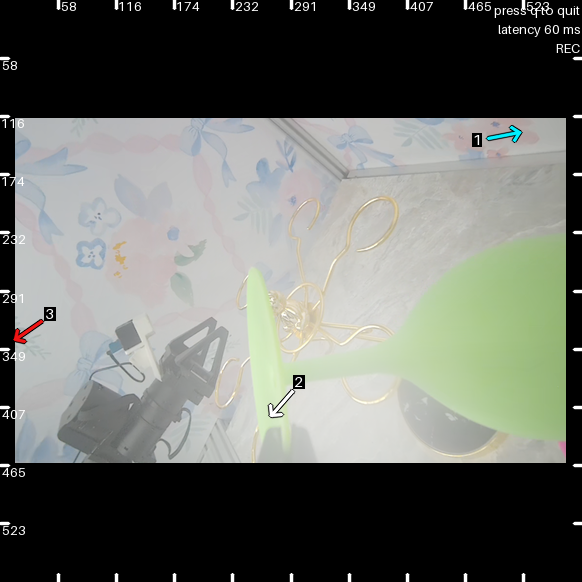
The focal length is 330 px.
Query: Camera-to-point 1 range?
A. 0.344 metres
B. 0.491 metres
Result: B
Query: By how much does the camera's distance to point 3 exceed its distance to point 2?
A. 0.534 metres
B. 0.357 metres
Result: A
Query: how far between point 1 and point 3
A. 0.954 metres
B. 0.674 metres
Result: A
